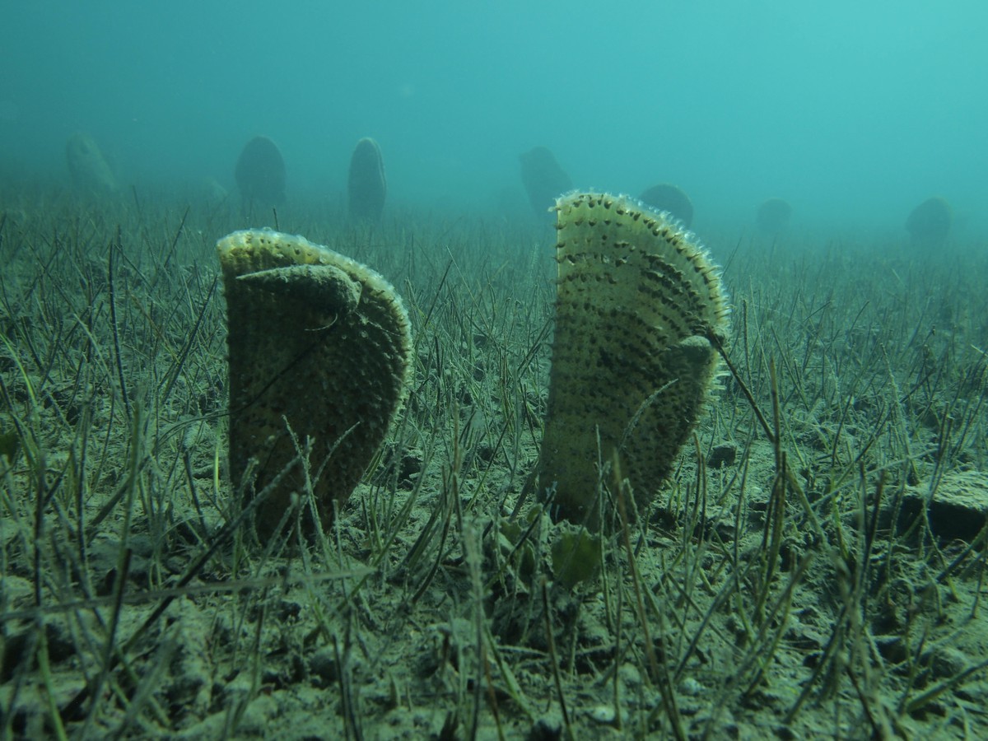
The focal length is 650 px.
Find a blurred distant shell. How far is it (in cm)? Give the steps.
Position in the image: (366, 182)
Endpoints: (366, 137), (366, 221)
Apparent size = 221 - 137 = 84 px
True size ≈ 26.0 cm
Distance from the camera = focal length * true size / apparent size = 650 * 26.0 / 84 = 201.2 cm
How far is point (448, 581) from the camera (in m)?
0.386
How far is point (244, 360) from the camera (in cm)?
39.1
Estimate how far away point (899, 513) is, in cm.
43.7
